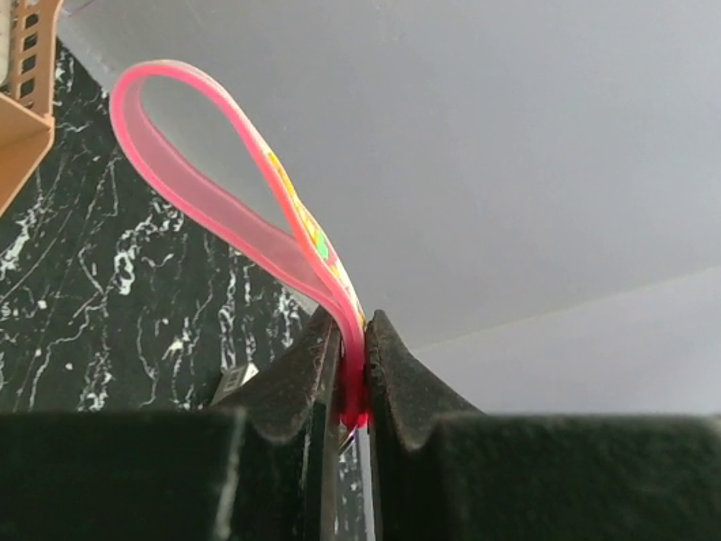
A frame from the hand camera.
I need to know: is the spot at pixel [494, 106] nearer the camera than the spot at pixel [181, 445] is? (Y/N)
N
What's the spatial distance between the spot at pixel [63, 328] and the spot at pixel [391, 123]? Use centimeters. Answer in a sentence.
Going straight from the spot at pixel [63, 328] to the spot at pixel [391, 123] covers 41.8 cm.
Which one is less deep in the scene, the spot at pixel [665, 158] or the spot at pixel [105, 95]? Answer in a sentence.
From the camera's viewpoint, the closer of the spot at pixel [665, 158] and the spot at pixel [105, 95] is the spot at pixel [105, 95].
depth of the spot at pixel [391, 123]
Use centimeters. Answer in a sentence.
The distance from the camera to the spot at pixel [391, 123] is 63.9 cm.
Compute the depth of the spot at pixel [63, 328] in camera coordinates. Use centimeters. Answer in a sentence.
The camera sees the spot at pixel [63, 328] at a depth of 39.4 cm.
